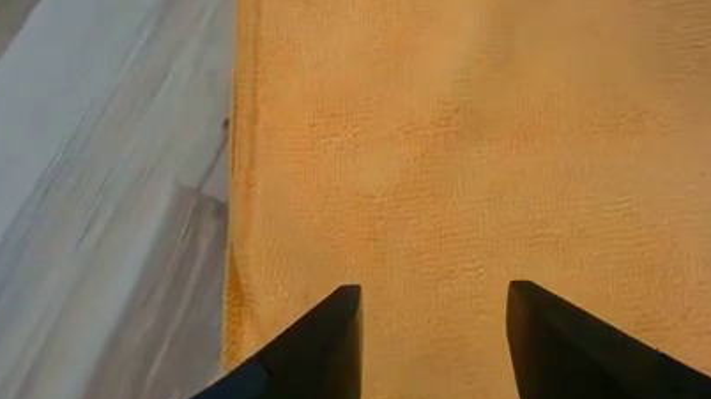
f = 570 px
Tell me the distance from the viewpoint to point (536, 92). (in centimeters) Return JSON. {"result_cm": 16.6}
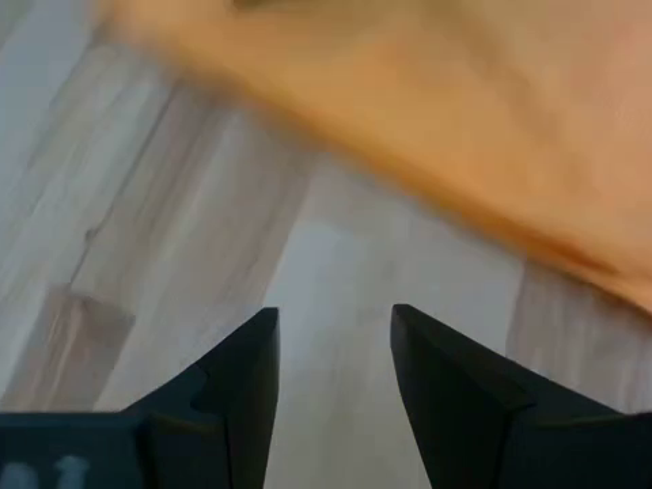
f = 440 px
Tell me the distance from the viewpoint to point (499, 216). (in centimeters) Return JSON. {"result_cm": 17.2}
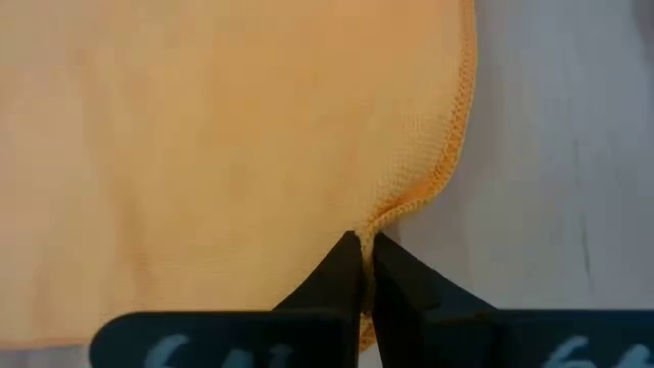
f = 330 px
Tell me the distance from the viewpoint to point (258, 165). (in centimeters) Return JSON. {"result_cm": 17.2}
